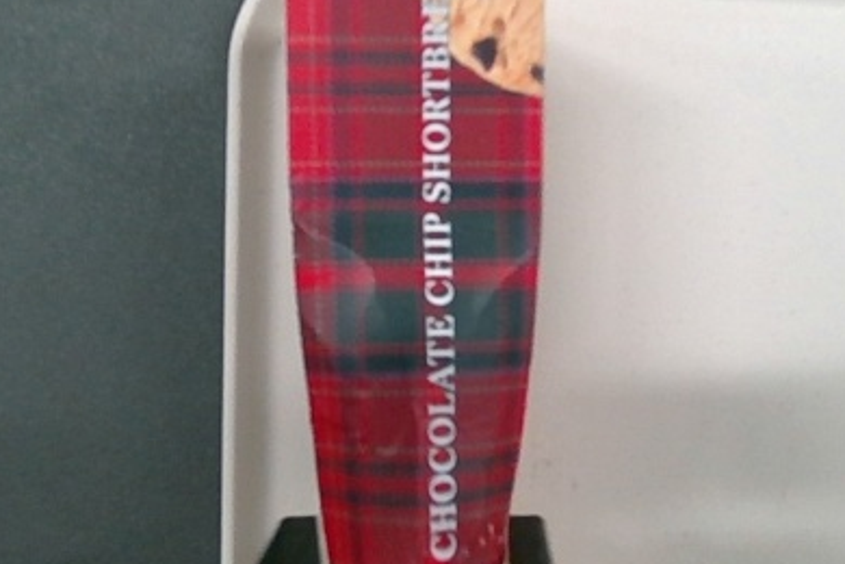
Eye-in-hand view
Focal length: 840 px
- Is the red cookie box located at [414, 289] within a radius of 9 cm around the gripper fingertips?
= yes
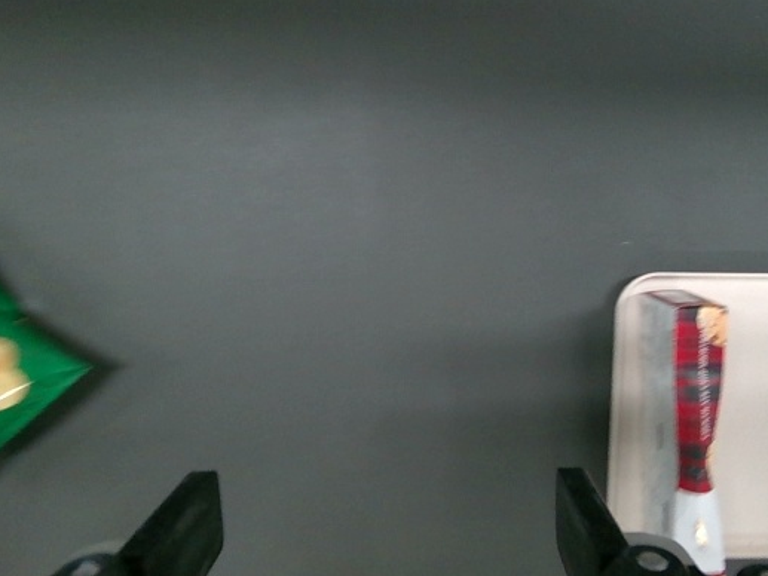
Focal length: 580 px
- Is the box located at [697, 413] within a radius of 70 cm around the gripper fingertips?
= yes
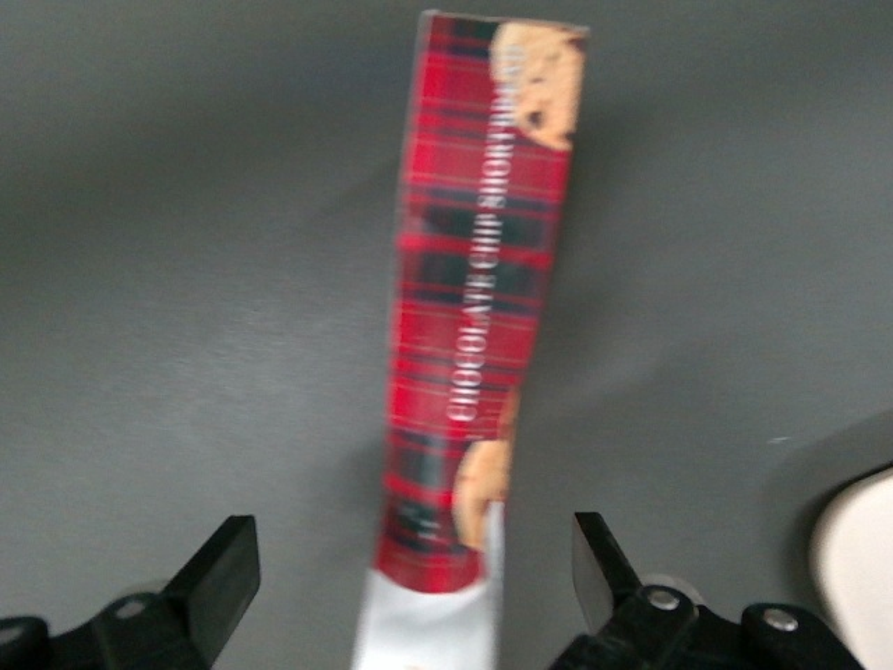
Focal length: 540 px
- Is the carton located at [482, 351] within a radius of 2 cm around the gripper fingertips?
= no
